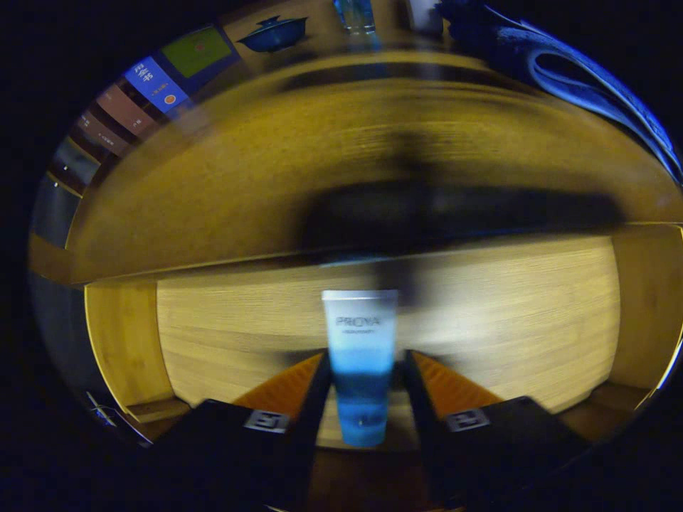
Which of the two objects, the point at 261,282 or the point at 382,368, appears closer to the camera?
the point at 382,368

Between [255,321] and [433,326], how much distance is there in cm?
11.2

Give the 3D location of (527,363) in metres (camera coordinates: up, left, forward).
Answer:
(-0.080, -0.117, 0.098)

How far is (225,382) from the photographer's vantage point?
5.64 inches

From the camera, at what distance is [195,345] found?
0.500 ft

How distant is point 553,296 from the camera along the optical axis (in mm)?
102

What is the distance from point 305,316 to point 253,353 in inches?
2.06

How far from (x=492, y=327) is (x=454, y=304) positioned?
3.0 centimetres

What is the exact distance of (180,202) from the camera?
0.583 ft

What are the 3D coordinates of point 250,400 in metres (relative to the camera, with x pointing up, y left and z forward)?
(-0.062, 0.037, 0.068)

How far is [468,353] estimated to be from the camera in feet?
0.363

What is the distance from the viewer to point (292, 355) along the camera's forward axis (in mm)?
133

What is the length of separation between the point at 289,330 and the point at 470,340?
0.110 m

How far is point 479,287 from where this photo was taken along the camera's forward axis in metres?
0.116

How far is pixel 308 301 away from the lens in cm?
13.5

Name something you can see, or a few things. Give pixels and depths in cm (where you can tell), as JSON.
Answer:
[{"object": "glass", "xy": [355, 15]}, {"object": "tube", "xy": [360, 333], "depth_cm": 10.5}, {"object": "open wooden drawer", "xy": [513, 319], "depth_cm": 10.7}, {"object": "dark blue lidded bowl", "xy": [274, 32]}, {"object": "strap", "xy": [585, 79]}]

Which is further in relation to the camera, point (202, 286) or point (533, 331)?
point (202, 286)
